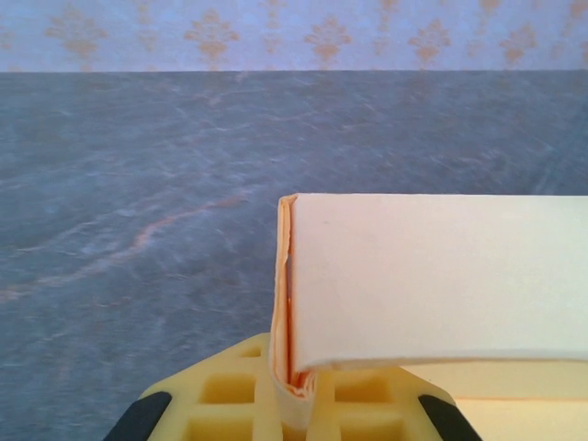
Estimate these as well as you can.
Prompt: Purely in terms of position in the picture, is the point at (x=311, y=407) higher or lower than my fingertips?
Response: lower

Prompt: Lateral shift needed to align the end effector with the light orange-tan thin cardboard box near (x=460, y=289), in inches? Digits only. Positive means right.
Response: 1.0

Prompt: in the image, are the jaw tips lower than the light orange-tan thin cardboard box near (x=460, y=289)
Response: yes

